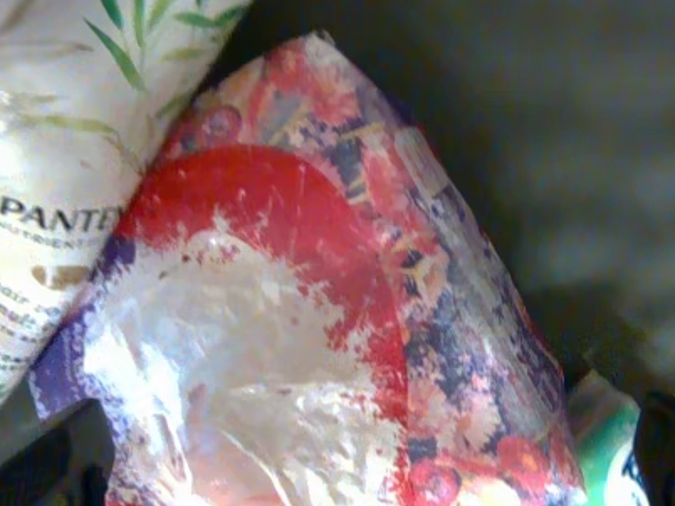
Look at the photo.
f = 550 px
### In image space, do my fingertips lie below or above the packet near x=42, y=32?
below

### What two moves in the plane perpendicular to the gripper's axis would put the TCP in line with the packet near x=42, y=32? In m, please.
0.056 meters to the left, 0.062 meters up

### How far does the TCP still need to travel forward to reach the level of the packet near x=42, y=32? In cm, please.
about 2.7 centimeters

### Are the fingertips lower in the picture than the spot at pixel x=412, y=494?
no

